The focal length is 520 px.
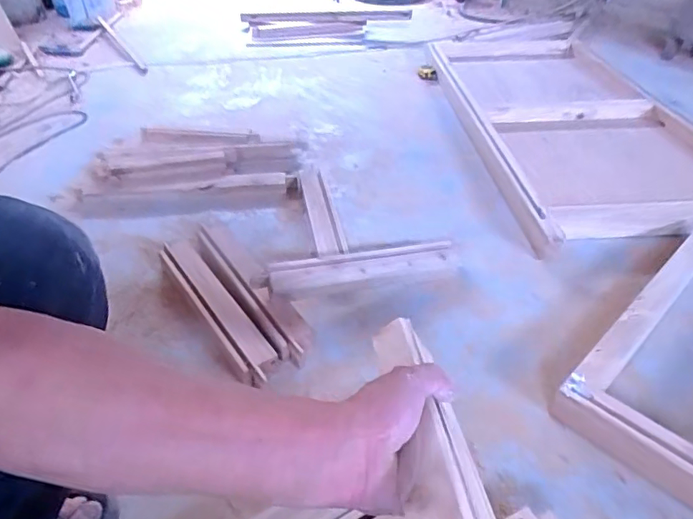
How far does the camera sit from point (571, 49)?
6.287 feet

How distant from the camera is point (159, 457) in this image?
0.996 ft

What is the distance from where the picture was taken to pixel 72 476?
0.297 meters

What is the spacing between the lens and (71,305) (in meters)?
0.368

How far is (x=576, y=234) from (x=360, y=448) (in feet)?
2.901

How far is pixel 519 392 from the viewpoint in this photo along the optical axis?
72.6 centimetres

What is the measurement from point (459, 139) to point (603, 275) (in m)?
0.591

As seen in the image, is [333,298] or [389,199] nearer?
[333,298]

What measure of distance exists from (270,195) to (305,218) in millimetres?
127

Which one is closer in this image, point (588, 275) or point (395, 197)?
point (588, 275)

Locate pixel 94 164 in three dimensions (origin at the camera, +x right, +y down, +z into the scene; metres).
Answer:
(-0.637, -0.242, 1.307)

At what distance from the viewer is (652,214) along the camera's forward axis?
1055mm

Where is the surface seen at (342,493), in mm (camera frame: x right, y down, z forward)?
(-2, 143, 319)

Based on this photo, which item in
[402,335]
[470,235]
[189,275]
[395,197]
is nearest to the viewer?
[402,335]

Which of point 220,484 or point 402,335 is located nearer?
point 220,484

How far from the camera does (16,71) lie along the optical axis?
1871mm

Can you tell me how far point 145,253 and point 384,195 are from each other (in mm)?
542

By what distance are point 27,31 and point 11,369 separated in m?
2.686

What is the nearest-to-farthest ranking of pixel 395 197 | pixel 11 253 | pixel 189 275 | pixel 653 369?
pixel 11 253 → pixel 653 369 → pixel 189 275 → pixel 395 197

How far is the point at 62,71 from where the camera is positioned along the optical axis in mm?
1907

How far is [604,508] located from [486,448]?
14.6cm

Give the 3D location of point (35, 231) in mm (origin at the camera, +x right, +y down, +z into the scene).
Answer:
(-226, -21, 375)

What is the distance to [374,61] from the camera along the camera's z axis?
2.140 metres
